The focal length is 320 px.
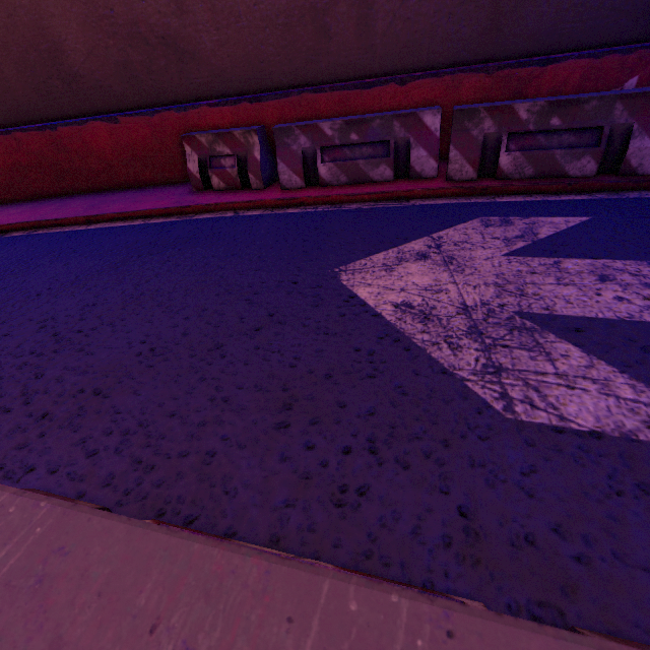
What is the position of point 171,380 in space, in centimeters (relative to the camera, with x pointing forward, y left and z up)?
(231, 109, -39)

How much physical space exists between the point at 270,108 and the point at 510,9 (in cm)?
394

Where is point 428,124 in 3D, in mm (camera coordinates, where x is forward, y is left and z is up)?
(4684, -1486, 2891)

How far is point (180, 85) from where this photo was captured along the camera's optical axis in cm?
612

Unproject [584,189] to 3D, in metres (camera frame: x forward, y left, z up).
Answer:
(4.18, -3.34, 1.74)

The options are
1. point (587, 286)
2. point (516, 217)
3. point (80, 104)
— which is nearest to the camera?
point (587, 286)

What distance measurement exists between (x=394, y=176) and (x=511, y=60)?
8.40 feet

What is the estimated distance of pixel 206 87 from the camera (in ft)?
20.1

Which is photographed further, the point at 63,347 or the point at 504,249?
the point at 504,249

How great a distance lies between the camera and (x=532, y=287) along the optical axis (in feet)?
8.85

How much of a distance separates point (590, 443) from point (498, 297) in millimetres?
1319

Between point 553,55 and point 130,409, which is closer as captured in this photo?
point 130,409

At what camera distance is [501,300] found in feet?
8.57

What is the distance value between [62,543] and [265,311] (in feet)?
7.39

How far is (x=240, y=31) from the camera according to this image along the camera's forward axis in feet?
18.3

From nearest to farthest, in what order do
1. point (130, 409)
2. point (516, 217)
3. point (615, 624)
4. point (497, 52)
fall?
point (615, 624)
point (130, 409)
point (516, 217)
point (497, 52)

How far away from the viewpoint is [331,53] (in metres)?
5.57

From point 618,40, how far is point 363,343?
641 centimetres

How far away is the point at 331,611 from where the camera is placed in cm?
55

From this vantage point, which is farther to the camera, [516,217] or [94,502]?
[516,217]

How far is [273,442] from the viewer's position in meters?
1.82

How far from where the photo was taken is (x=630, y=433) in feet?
5.37

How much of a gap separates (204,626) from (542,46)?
295 inches
